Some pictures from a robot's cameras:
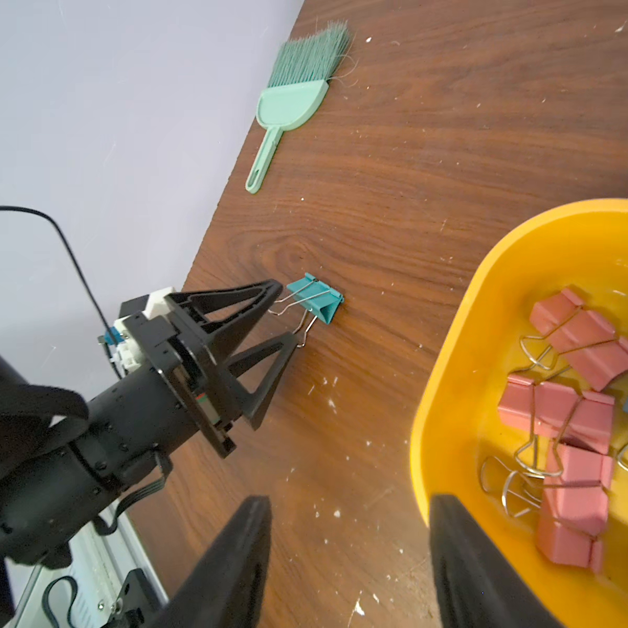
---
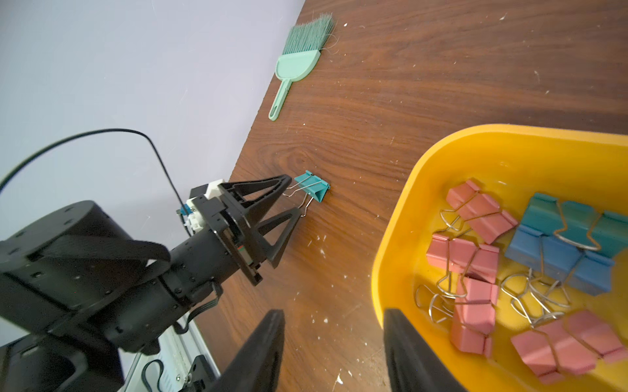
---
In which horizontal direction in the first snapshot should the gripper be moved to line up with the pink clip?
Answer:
right
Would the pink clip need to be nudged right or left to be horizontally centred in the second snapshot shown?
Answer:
left
